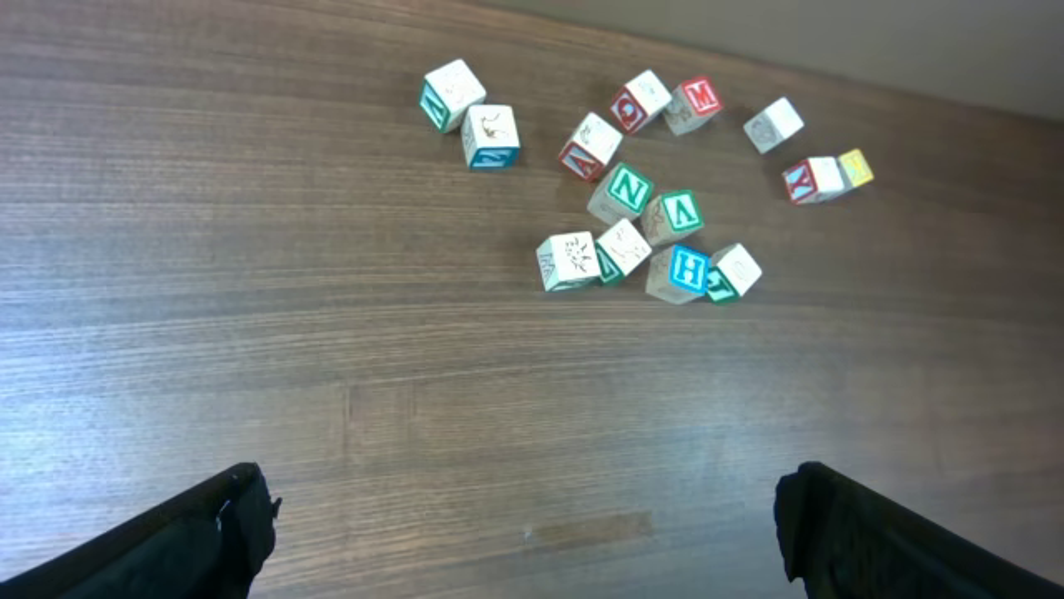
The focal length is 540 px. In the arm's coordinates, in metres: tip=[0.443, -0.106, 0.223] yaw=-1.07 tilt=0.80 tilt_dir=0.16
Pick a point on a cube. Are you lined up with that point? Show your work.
Cube: pixel (453, 90)
Going straight down, the gripper lands at: (396, 467)
Error right in the picture ≈ 0.014 m
Error up in the picture ≈ 0.231 m
Picture right, in the arm's axes = (cos(yaw), sin(yaw)) = (cos(-1.07), sin(-1.07)) = (0.480, -0.877)
Picture up, in the arm's axes = (-sin(yaw), cos(yaw)) = (0.877, 0.480)
Move = error right · picture right + error up · picture up = 0.014 · (0.480, -0.877) + 0.231 · (0.877, 0.480) = (0.209, 0.099) m
Target = tip + move = (0.443, -0.106) + (0.209, 0.099) = (0.652, -0.007) m
Length of the move = √(0.209² + 0.099²) = 0.231 m
Lined up (within 0.02 m)? 0.231 ≥ 0.02, so no
